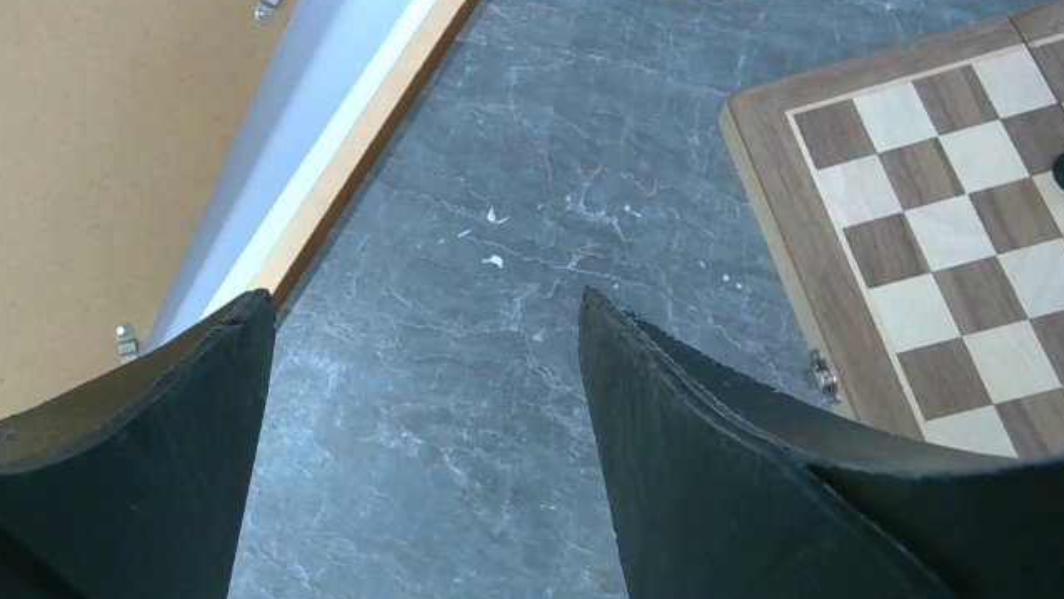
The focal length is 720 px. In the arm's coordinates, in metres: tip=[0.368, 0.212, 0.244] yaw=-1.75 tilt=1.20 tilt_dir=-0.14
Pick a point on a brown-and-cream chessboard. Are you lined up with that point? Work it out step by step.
Brown-and-cream chessboard: at (961, 289)
Going straight down, the gripper lands at: (485, 394)
Gap right in the picture ~ 0.221 m
Gap up in the picture ~ 0.041 m
Picture right, in the arm's axes = (cos(yaw), sin(yaw)) = (cos(-1.75), sin(-1.75)) = (-0.178, -0.984)
Picture up, in the arm's axes = (-sin(yaw), cos(yaw)) = (0.984, -0.178)
Move = gap right * picture right + gap up * picture up = 0.221 * (-0.178, -0.984) + 0.041 * (0.984, -0.178) = (0.001, -0.225) m
New position = tip + move = (0.368, 0.212) + (0.001, -0.225) = (0.369, -0.013) m
Distance to move = sqrt(0.001**2 + (-0.225)**2) = 0.225 m
Lined up (within 0.02 m)? 0.225 >= 0.02, so no
